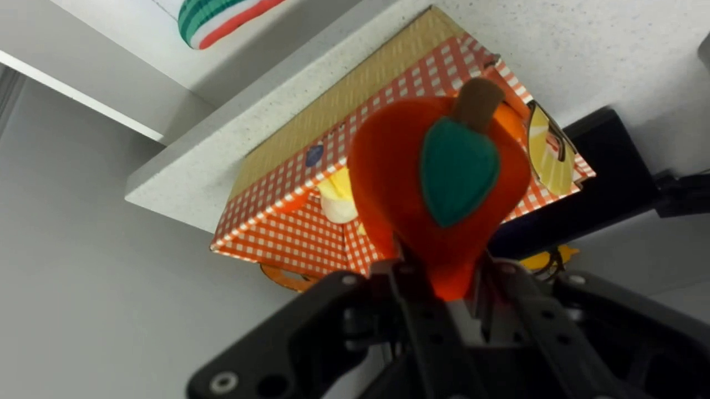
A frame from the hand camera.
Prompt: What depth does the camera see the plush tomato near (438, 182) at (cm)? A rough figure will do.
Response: approximately 14 centimeters

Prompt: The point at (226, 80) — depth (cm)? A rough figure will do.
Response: approximately 52 centimeters

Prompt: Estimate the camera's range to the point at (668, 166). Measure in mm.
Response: approximately 499 millimeters

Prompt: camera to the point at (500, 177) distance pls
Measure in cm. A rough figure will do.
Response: approximately 14 centimeters

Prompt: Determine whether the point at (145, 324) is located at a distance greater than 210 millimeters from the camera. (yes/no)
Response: yes

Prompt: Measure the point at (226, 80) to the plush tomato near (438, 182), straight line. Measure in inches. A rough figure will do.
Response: approximately 18 inches

